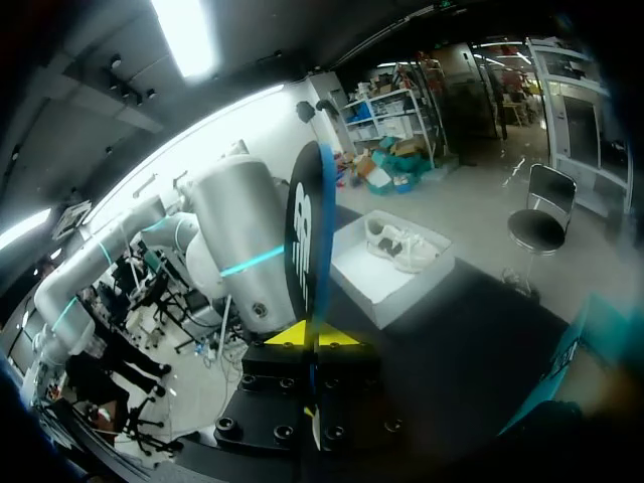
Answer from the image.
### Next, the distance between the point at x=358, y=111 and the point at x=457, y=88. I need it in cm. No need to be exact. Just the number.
257

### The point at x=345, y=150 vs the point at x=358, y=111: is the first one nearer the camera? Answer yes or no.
No

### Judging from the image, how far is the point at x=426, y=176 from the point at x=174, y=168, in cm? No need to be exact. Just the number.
477

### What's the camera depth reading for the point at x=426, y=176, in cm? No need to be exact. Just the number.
282

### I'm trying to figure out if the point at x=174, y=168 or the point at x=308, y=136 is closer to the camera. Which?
point at x=174, y=168

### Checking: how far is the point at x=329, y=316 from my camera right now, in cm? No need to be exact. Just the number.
59

